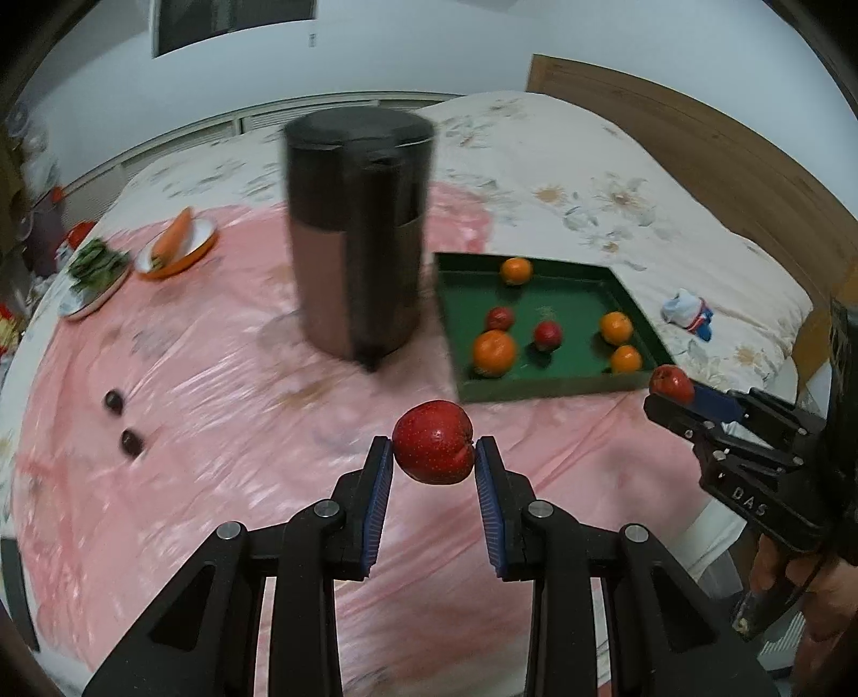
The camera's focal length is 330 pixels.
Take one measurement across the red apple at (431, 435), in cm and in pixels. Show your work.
Real size ≈ 3.1 cm
Opposite edges: (429, 401), (436, 485)
Size in pixels = √((436 − 429)² + (485 − 401)²) = 84 px
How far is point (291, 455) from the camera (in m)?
0.249
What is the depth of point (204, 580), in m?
0.046
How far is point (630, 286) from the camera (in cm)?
48.6
